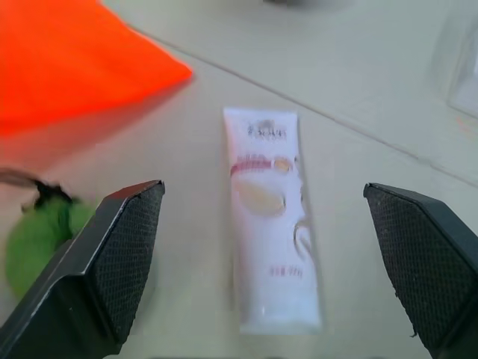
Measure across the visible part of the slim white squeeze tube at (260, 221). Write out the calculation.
Actual span ≈ 4.4 cm
Opposite edges: (235, 224), (307, 217)
Span in pixels = √((307 - 235)² + (224 - 217)²) = 72 px
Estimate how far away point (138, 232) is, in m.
0.077
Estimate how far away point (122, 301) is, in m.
0.067
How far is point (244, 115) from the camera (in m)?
0.248
